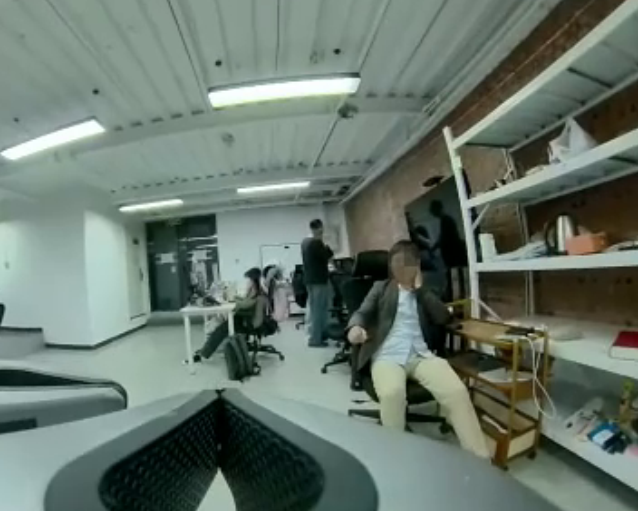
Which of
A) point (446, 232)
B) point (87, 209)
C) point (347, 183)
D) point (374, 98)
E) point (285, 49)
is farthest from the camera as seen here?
point (347, 183)

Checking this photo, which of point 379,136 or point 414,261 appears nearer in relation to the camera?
point 414,261

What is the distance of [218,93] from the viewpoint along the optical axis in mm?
1789

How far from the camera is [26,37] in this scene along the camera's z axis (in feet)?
2.770

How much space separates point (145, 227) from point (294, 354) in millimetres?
3692

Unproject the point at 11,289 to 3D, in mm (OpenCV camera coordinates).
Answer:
(-5261, 614, 2814)

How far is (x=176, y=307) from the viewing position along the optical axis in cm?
459.9

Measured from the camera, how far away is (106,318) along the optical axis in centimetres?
362.9

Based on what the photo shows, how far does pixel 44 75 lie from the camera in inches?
47.93

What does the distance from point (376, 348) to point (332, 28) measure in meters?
2.266

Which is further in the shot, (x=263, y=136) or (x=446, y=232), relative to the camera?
(x=263, y=136)

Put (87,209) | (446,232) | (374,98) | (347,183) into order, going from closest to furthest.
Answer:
(446,232), (374,98), (87,209), (347,183)

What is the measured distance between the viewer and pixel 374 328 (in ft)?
5.579

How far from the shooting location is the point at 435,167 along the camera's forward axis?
3.131 metres

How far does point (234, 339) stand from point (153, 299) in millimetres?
2928

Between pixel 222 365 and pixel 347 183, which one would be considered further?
pixel 347 183

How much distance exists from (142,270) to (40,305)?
79.16 inches

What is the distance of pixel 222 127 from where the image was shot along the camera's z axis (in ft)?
8.476

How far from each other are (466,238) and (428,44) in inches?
66.30

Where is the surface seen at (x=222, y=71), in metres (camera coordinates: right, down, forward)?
(-0.734, -1.618, 2.025)

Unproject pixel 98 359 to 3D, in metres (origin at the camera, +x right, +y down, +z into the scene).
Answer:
(-2.925, 1.501, 2.806)

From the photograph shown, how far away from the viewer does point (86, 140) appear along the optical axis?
87.49 inches

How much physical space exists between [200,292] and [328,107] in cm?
244.2
